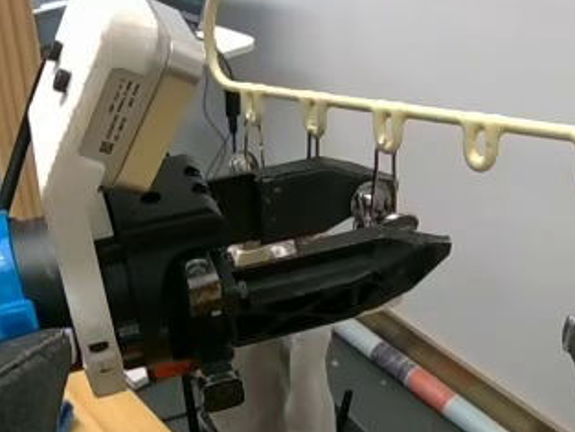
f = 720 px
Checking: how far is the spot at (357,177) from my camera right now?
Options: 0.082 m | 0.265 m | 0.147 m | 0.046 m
0.265 m
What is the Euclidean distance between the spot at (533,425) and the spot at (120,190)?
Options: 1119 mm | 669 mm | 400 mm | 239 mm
1119 mm
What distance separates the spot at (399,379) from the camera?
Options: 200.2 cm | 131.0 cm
131.0 cm
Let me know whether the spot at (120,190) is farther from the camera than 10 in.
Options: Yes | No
No
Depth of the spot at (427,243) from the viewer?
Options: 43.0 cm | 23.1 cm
23.1 cm
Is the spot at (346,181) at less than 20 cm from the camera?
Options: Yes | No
No
